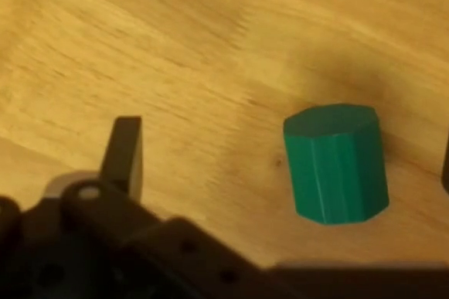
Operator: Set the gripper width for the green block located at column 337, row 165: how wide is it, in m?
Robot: 0.04
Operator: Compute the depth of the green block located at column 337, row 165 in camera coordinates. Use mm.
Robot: 217
